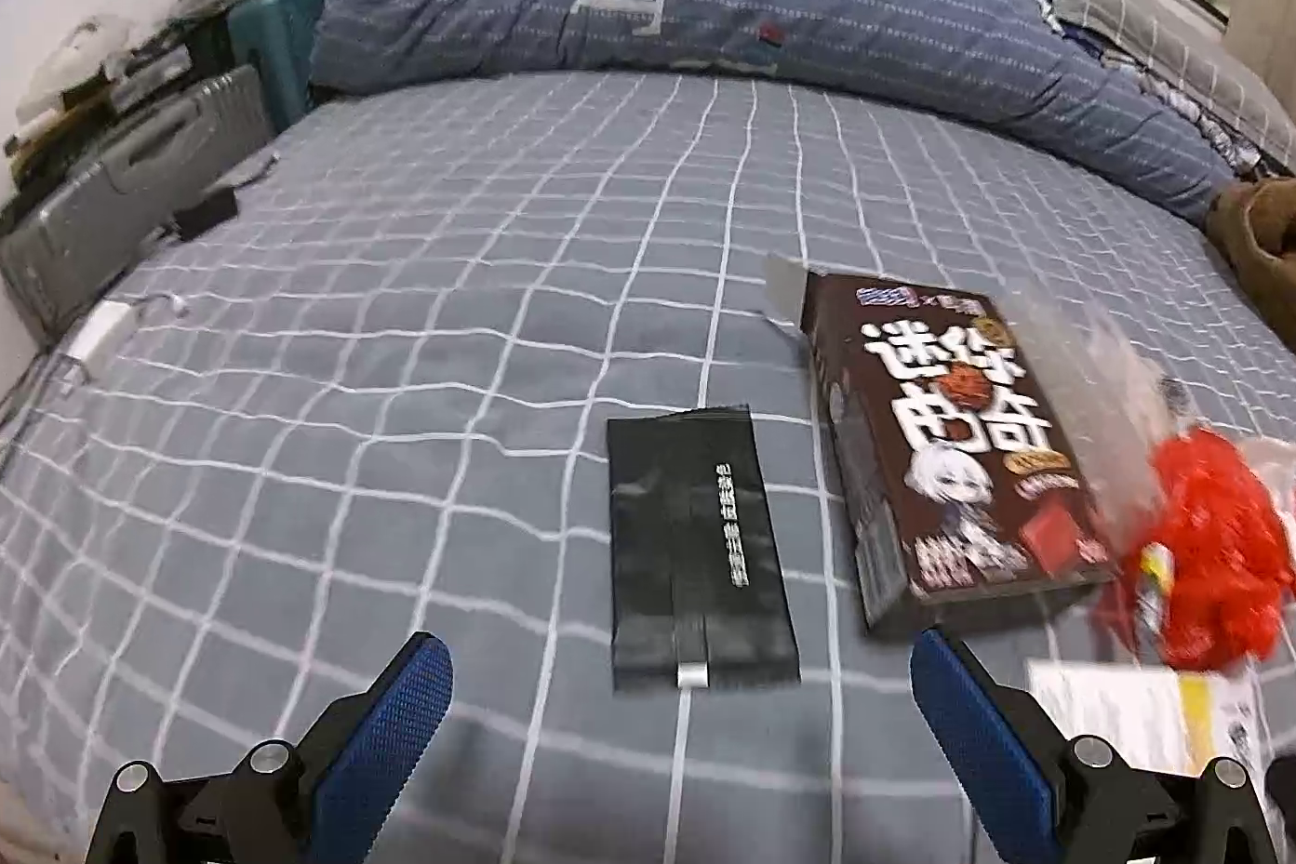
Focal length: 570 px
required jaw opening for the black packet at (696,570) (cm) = 5.8
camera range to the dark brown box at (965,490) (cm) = 17.0
